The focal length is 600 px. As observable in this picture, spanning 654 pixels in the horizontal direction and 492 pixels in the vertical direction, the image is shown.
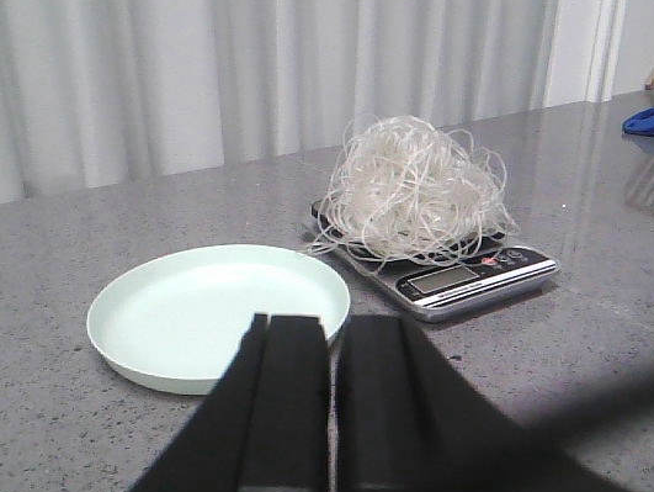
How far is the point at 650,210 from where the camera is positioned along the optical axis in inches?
25.63

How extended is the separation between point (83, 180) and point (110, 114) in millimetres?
91

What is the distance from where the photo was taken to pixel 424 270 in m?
0.48

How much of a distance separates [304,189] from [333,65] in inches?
9.92

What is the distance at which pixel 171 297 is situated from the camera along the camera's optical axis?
1.581ft

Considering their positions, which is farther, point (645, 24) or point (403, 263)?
point (645, 24)

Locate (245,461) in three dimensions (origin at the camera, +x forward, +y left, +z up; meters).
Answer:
(0.074, 0.010, -0.026)

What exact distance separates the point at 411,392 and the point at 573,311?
1.359ft

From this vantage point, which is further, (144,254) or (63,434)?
(144,254)

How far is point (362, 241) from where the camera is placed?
0.49 m

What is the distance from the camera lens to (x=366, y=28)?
862mm

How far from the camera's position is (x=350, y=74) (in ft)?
2.93

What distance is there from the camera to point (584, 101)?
1188mm

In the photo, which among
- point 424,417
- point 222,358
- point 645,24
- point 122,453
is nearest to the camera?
point 424,417

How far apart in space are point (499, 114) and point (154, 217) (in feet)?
2.26

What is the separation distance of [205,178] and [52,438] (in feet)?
1.52

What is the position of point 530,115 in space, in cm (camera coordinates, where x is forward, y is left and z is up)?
(108.2, -36.8, 23.7)

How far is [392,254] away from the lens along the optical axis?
48.1 centimetres

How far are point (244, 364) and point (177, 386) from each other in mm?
289

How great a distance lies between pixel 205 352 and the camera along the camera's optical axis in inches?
16.27

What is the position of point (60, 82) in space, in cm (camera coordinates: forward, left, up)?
(69.4, 30.5, 18.8)

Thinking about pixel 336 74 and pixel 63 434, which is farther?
pixel 336 74

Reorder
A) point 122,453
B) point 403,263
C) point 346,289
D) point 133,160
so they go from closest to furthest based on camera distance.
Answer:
1. point 122,453
2. point 346,289
3. point 403,263
4. point 133,160
